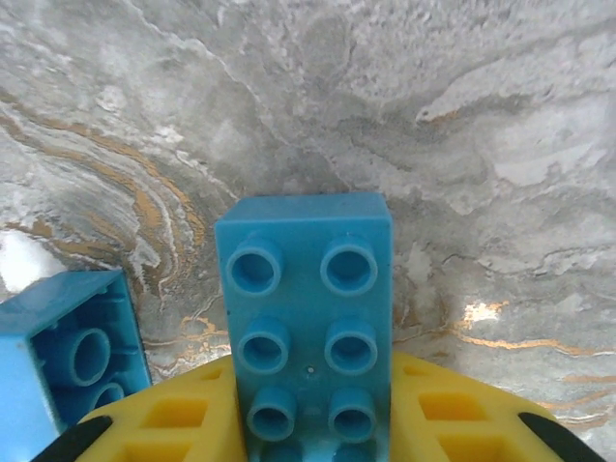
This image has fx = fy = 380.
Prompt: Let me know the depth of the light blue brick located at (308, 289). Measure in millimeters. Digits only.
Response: 70

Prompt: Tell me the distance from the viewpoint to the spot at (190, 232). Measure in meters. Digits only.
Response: 0.094

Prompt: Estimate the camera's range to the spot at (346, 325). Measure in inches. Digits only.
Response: 2.7

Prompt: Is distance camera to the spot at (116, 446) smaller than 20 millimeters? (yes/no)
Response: no

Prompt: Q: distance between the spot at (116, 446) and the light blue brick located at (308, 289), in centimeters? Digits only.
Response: 3.9

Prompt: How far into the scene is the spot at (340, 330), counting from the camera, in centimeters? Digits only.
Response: 6.8

